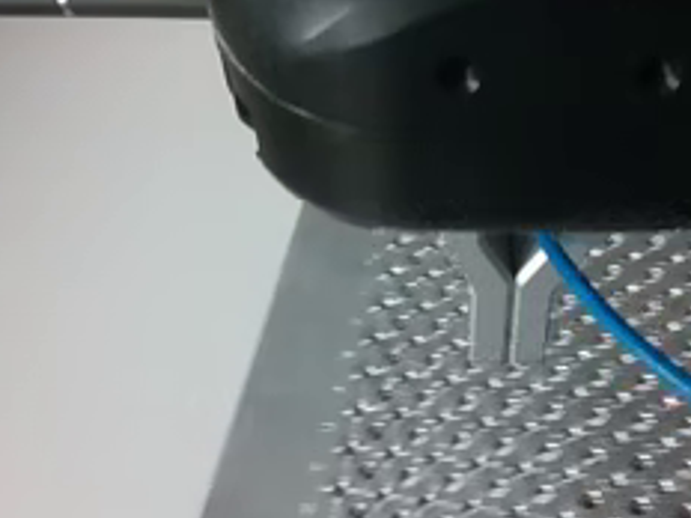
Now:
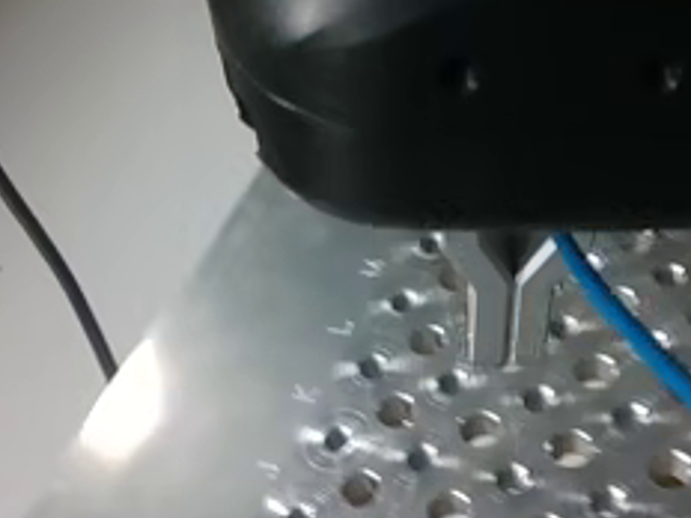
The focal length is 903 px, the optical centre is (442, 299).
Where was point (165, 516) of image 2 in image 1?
out of view
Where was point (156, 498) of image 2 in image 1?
out of view
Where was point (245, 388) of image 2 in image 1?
out of view
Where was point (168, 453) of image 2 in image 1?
out of view
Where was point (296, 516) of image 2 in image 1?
out of view
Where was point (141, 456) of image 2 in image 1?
out of view
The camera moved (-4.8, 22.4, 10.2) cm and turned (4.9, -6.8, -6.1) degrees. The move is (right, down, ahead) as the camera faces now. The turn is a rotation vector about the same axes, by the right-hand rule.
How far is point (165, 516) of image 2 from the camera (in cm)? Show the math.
In image 1: out of view, so can't triangulate
Depth ≈ 19.5 cm
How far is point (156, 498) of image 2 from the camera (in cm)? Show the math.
In image 1: out of view, so can't triangulate
Depth ≈ 19.9 cm
